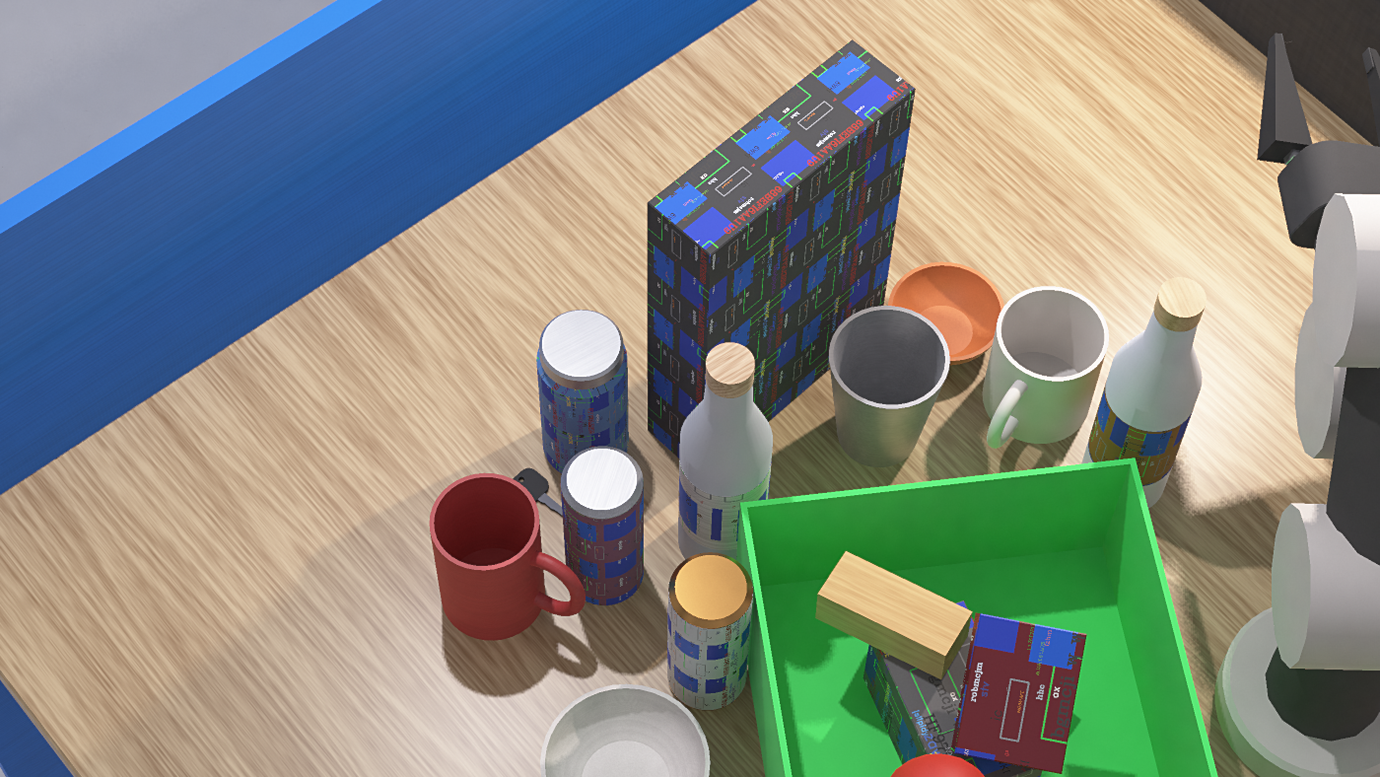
Query: I'm trying to tell which is farther from the camera, the box at (777, 238) or the bowl at (953, 306).
[1] the box
[2] the bowl
Result: 2
Query: I'm trying to tell which is farther from the camera, the can at (709, 630) or the surface at (39, 391).
[1] the surface at (39, 391)
[2] the can at (709, 630)
Result: 1
Query: I'm trying to tell which is farther from the camera, the surface at (654, 132) or the surface at (879, 724).
[1] the surface at (654, 132)
[2] the surface at (879, 724)
Result: 1
Query: I need the actual distance from the can at (709, 630) to the mug at (493, 536), not the on-screen one.
[1] 0.22 metres
[2] 0.41 metres
Result: 1
